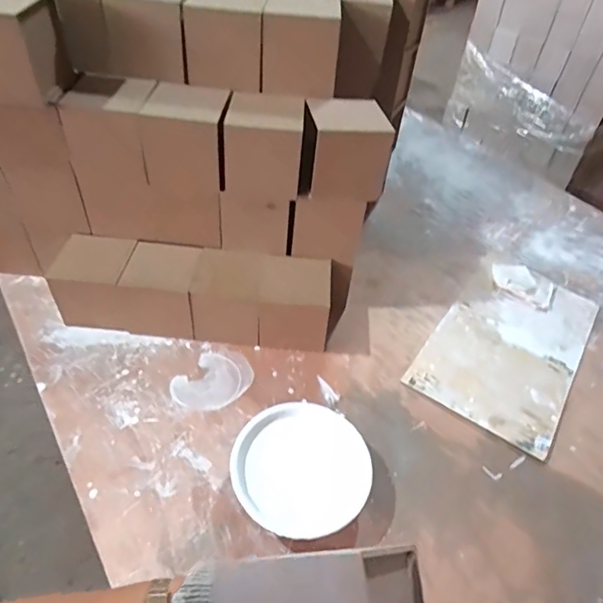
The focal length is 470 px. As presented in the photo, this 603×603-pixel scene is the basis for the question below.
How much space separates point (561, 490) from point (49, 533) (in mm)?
1199

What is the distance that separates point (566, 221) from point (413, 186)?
14.30 inches

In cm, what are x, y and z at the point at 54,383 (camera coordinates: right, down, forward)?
(-37.2, 12.4, 71.4)

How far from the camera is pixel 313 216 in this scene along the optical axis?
74.3 centimetres

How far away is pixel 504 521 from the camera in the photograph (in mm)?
614

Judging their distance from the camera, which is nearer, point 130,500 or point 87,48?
point 130,500

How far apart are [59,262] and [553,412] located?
0.805 metres

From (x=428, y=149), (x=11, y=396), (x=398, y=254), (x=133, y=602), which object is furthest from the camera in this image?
(x=11, y=396)

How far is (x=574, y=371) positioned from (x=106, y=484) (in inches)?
29.49

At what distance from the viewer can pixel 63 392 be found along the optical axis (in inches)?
27.48

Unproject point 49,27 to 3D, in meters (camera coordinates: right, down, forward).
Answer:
(-0.328, -0.356, 0.617)

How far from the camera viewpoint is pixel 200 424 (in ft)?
2.241

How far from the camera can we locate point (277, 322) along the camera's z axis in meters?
0.755

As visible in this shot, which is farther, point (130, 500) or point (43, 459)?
point (43, 459)

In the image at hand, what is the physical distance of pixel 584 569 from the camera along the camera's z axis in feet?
1.892

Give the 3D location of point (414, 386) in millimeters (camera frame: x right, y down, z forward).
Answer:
(179, 136, 755)

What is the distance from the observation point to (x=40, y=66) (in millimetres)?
635

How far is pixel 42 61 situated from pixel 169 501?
604 millimetres

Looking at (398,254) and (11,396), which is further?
(11,396)

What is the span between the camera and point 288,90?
0.724m

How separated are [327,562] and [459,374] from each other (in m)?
0.544

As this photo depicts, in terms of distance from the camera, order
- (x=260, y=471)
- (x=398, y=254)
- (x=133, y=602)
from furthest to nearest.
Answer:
(x=398, y=254)
(x=260, y=471)
(x=133, y=602)

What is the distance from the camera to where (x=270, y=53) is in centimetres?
68.7
